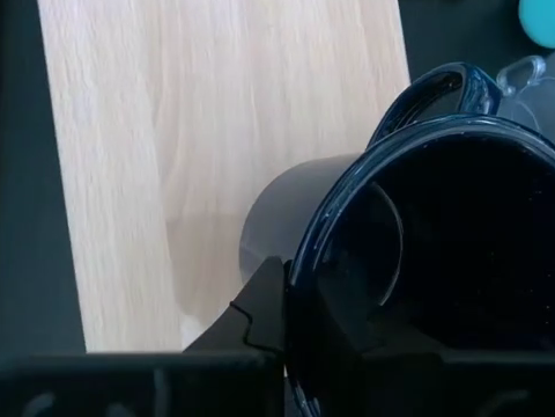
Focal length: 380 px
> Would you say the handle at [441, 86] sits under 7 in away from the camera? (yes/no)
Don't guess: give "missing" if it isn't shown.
yes
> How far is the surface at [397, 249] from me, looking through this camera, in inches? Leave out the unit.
6.5
